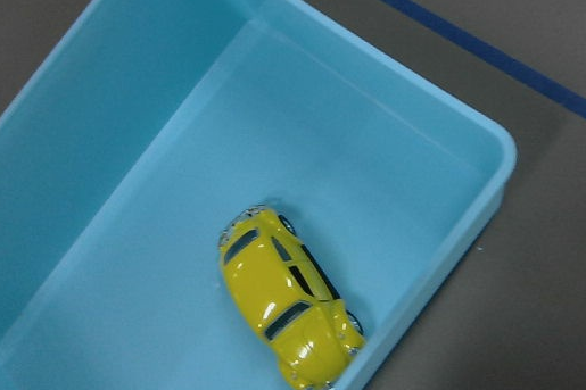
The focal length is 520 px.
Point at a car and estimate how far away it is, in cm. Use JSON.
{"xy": [286, 297], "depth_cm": 26.7}
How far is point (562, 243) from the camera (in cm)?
27.3
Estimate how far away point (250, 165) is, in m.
0.338
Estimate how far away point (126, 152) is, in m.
0.353
